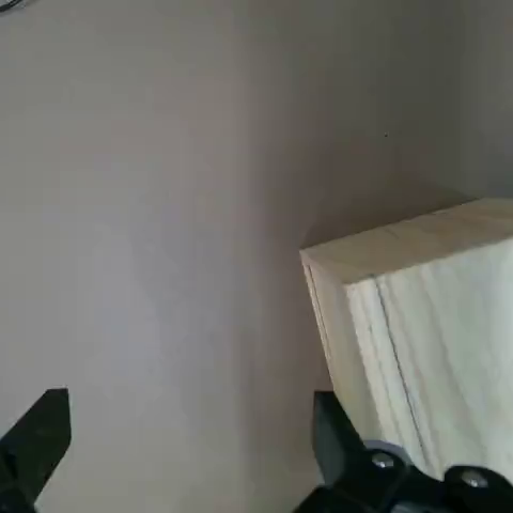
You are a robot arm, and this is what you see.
Q1. In this image, how far are the gripper's fingertips from the wooden box near (449, 320)? Answer in centimeters.
A1. 31.7 centimetres

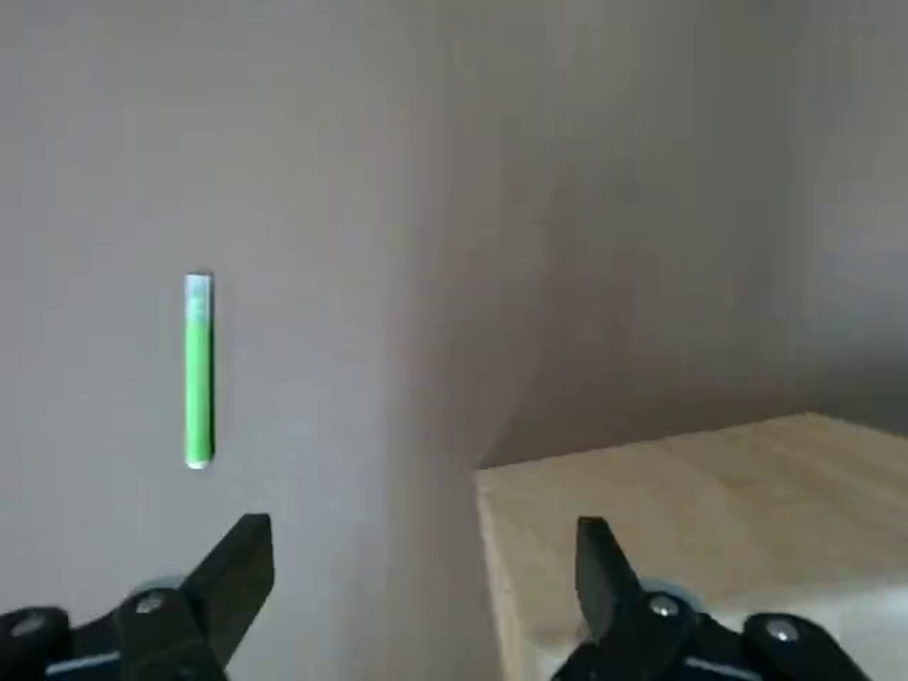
Q2. In this image, how far are the gripper's fingertips from the green stick near (199, 371)? Answer in centimeters.
A2. 26.7 centimetres

